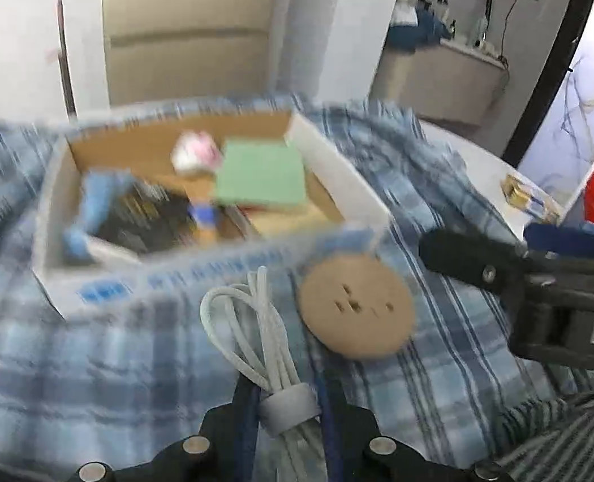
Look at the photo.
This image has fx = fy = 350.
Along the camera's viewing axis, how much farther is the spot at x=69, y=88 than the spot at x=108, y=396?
32.8 in
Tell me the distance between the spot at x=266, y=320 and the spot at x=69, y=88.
52.4 in
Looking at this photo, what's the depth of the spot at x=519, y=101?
62.4 in
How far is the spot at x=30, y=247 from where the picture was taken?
8.6 in
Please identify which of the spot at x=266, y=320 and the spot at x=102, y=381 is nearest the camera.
the spot at x=266, y=320
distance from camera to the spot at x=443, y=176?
12.7 in
